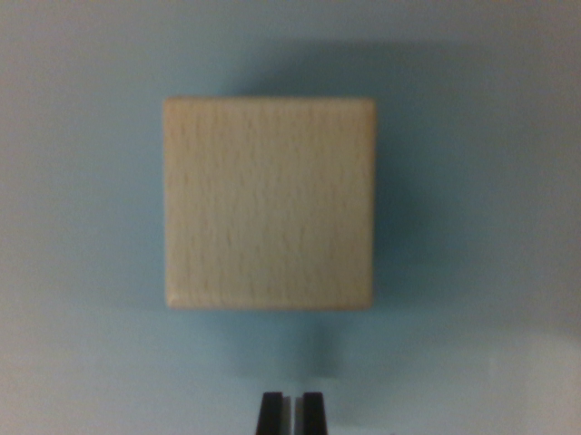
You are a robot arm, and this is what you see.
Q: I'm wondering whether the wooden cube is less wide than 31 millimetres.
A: no
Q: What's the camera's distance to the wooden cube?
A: approximately 114 millimetres
